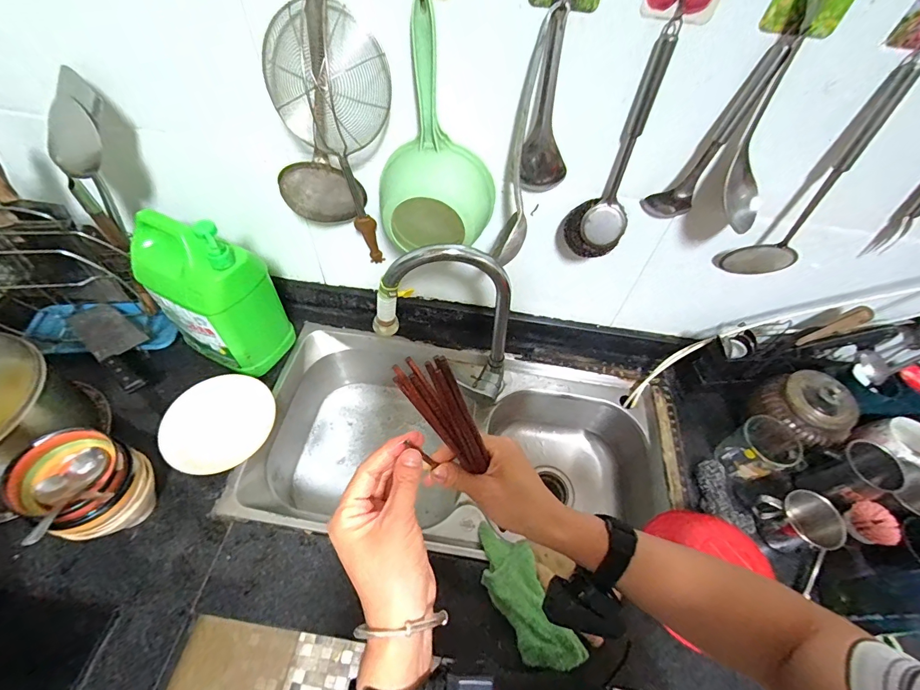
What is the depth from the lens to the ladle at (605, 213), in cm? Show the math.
Edges: (682, 12), (564, 242)
Real size across the line of sight ~ 34.2 cm
Apparent size = sqrt((682 - 564)**2 + (242 - 12)**2) = 259 px
Focal length ~ 410 px
Distance = focal length * real size / apparent size = 410 * 34.2 / 259 = 54.1 cm
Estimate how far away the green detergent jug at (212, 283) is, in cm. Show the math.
Edges: (144, 210), (272, 369)
Real size across the line of sight ~ 35.2 cm
Apparent size = sqrt((272 - 144)**2 + (369 - 210)**2) = 204 px
Distance = focal length * real size / apparent size = 410 * 35.2 / 204 = 70.7 cm
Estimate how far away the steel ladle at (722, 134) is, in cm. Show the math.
Edges: (800, 38), (649, 216)
Real size across the line of sight ~ 29.9 cm
Apparent size = sqrt((800 - 649)**2 + (216 - 38)**2) = 233 px
Distance = focal length * real size / apparent size = 410 * 29.9 / 233 = 52.6 cm
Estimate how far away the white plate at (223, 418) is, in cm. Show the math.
Edges: (159, 425), (273, 424)
Real size across the line of sight ~ 19.0 cm
Apparent size = sqrt((273 - 159)**2 + (425 - 424)**2) = 114 px
Distance = focal length * real size / apparent size = 410 * 19.0 / 114 = 68.3 cm
